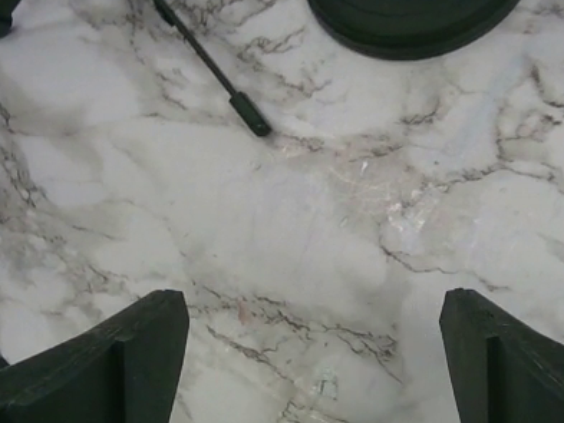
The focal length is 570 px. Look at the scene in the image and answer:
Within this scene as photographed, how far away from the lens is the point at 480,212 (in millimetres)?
222

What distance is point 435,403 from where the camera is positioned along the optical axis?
21.1 centimetres

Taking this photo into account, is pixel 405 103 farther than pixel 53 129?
No

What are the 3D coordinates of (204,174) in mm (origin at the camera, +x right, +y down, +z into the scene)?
(-36, -18, 275)

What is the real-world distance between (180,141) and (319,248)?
0.09 meters

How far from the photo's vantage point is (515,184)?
219mm

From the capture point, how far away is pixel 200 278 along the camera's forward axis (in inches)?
10.34

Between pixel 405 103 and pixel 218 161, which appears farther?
pixel 218 161

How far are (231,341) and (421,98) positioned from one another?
135 millimetres

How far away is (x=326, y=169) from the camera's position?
252mm

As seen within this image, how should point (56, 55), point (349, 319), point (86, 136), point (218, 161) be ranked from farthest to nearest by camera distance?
point (56, 55) → point (86, 136) → point (218, 161) → point (349, 319)

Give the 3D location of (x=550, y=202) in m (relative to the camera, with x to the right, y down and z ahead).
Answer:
(0.105, -0.004, 0.212)

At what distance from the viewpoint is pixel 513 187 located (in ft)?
0.72

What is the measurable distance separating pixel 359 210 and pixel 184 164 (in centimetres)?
9.2

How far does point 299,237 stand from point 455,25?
0.11 meters

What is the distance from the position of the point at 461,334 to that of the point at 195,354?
15.4cm

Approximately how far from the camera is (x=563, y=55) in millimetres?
224

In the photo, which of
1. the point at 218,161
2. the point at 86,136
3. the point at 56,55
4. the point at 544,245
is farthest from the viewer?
the point at 56,55

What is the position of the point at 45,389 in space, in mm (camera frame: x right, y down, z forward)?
(-35, 26, 85)

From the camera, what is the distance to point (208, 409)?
0.808 ft

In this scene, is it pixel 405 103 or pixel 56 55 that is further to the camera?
pixel 56 55

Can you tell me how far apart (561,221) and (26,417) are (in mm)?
196

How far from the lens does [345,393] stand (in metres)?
0.23
